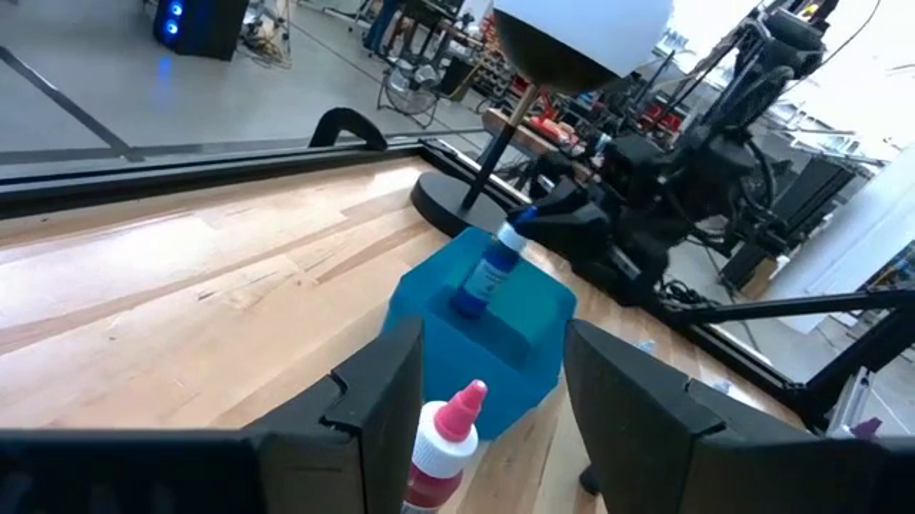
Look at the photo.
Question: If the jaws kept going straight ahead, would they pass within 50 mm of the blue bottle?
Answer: No.

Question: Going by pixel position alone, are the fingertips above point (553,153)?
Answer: No.

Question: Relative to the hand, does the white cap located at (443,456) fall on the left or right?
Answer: Left, as far as I can tell.

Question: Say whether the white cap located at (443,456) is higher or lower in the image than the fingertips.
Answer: The white cap located at (443,456) is lower in the image.

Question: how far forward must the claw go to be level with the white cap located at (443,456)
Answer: 44 mm forward.

